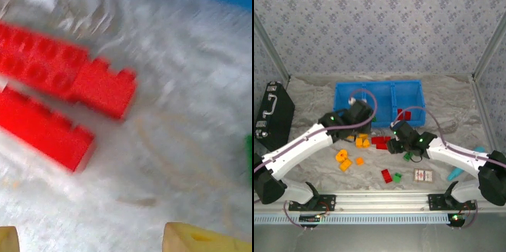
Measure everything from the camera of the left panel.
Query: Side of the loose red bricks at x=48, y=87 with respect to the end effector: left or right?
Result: Easy: left.
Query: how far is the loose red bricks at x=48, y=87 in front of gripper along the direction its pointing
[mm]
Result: Approximately 98 millimetres.
